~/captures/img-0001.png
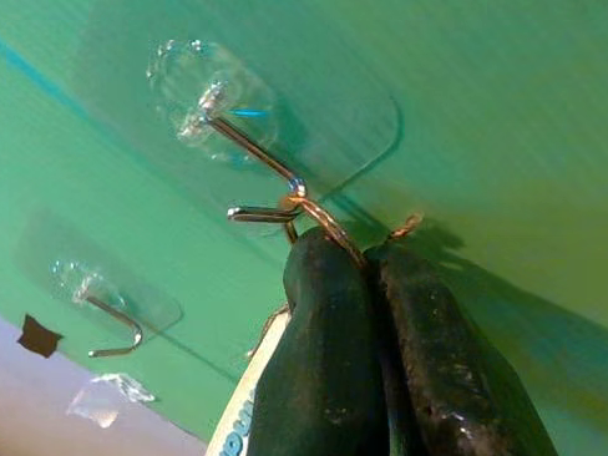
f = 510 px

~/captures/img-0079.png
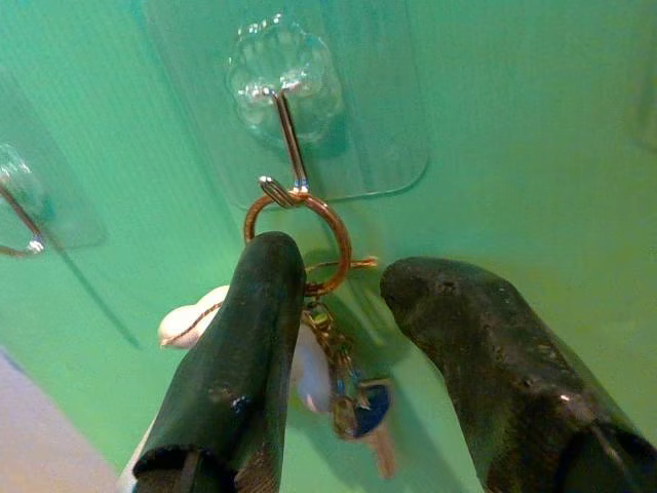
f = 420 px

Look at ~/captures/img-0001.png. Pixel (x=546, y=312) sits 0.11 m from the camera.
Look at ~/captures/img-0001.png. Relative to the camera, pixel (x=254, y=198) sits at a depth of 0.12 m.
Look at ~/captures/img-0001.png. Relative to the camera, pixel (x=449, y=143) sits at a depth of 0.09 m.
